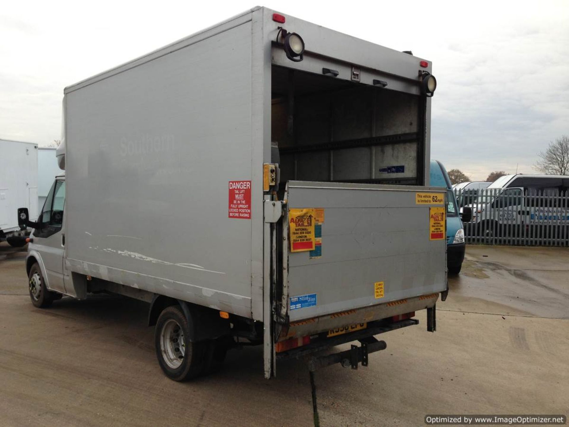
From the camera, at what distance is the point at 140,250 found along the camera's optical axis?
489 centimetres

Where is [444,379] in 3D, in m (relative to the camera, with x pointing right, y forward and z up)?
(1.63, 4.95, -1.69)

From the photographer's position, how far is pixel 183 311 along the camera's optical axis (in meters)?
4.45

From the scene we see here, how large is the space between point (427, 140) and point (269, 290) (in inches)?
102

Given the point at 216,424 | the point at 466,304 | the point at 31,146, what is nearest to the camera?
the point at 216,424

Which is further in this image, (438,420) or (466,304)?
(466,304)

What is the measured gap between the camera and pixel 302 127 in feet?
21.2

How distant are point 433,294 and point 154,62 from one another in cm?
356

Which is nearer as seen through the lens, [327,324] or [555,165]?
[327,324]

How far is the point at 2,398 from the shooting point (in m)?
4.32

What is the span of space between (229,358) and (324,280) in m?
2.11

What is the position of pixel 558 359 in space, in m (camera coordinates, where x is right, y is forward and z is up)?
(3.21, 5.67, -1.71)

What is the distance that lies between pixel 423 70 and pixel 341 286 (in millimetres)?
2518

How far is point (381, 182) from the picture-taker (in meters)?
5.65

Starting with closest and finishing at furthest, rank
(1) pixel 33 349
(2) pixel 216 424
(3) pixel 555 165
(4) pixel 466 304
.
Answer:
(2) pixel 216 424
(1) pixel 33 349
(4) pixel 466 304
(3) pixel 555 165

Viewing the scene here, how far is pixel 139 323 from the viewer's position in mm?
6828

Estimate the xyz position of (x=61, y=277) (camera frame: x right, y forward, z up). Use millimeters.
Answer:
(-3012, 6555, -860)

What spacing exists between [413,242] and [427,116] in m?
1.42

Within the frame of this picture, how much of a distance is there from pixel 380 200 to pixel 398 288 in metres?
0.84

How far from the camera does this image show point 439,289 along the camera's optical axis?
480 cm

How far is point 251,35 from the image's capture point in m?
3.74

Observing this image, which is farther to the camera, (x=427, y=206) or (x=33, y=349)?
(x=33, y=349)

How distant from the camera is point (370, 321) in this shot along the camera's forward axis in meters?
4.46
